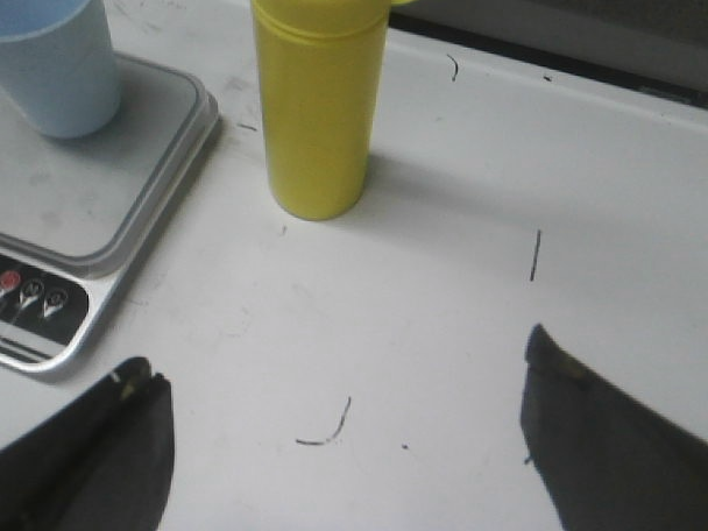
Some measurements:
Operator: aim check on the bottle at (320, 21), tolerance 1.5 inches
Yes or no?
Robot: No.
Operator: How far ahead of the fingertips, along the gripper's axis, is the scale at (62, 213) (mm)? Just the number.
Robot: 202
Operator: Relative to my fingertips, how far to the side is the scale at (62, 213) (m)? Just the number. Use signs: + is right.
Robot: -0.15
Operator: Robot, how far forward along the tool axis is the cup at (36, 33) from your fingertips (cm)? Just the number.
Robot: 18
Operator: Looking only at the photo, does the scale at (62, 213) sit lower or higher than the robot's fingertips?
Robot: Higher.
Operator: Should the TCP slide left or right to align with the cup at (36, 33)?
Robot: left
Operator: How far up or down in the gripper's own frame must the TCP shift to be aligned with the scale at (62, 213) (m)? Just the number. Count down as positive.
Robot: 0.03
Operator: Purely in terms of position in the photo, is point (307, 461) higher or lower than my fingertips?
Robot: Lower.
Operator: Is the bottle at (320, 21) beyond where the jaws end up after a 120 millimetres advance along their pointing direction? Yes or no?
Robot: Yes.
